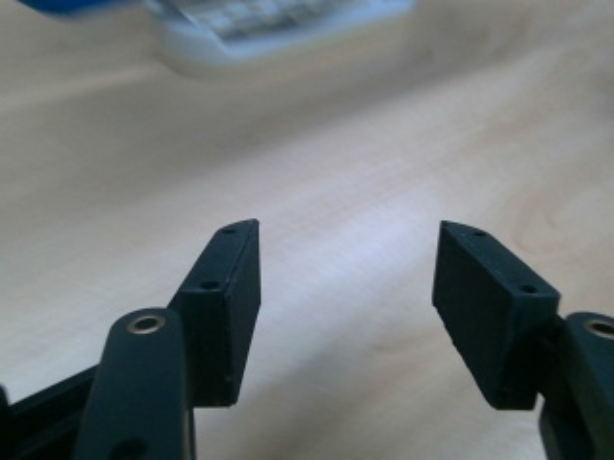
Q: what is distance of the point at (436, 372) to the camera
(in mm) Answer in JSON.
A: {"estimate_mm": 137}
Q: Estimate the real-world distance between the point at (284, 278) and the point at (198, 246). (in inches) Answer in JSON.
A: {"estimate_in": 1.4}
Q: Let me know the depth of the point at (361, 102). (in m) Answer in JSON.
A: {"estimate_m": 0.213}
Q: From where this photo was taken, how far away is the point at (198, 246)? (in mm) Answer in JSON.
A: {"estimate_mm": 156}
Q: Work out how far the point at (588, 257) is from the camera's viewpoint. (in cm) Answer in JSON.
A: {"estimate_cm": 16.8}
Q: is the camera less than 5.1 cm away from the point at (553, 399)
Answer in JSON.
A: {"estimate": false}
